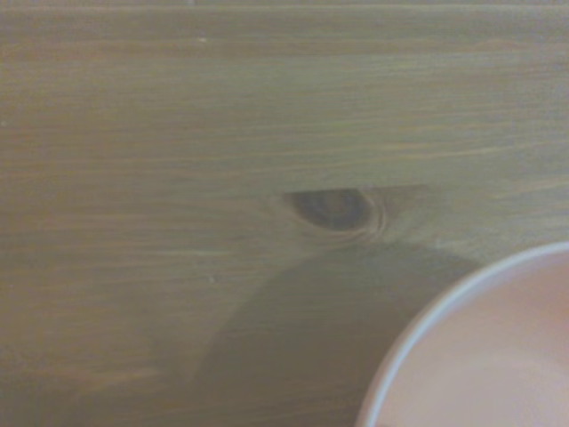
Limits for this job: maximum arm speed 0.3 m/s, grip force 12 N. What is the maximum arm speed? The maximum arm speed is 0.3 m/s.
Depth to the bowl at [480, 356], please. A rough figure will do. Use a full sentence. The camera sees the bowl at [480, 356] at a depth of 165 millimetres.
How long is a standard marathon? About 42.2 kilometres
Estimate how far from the lens the spot at pixel [312, 299] is. A rough figure will do. Use a full sentence. The spot at pixel [312, 299] lies at roughly 171 millimetres from the camera.
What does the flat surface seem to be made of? Wood
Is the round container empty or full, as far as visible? Empty
Estimate how far from the lens the spot at pixel [188, 132] is. A rough figure will do. Use a full sentence. The image puts the spot at pixel [188, 132] at a depth of 177 millimetres.
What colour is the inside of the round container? Pale pink
